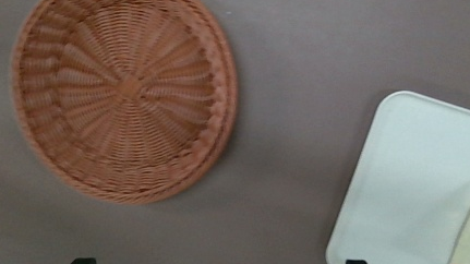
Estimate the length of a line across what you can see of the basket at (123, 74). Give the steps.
Real size ≈ 29.0 cm
Edges: (12, 85), (236, 85)
Size in the image = 236 − 12 = 224 px
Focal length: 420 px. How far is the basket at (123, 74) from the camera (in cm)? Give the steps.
Depth = focal length × real size ÷ size in the image = 420 × 29.0 ÷ 224 = 54.4 cm
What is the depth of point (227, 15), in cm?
55.0
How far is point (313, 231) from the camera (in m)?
0.584
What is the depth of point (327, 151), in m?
0.565
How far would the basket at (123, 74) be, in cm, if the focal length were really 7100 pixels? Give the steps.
Depth = focal length × real size ÷ size in the image = 7100 × 29.0 ÷ 224 = 919.2 cm
